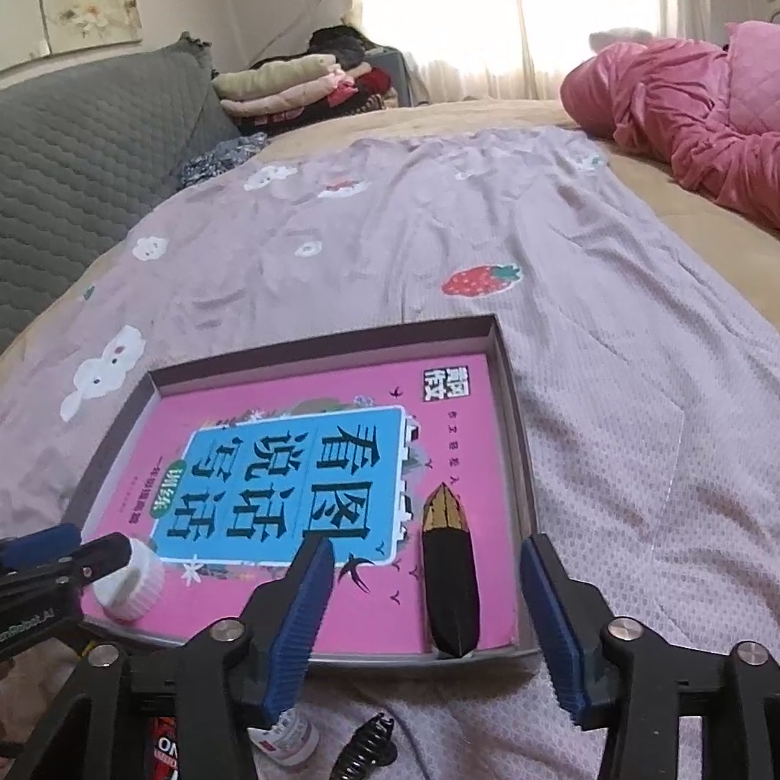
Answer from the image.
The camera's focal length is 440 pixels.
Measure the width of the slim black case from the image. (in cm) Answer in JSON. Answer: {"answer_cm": 2.3}
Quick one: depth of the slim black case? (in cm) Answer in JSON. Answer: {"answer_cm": 17.4}
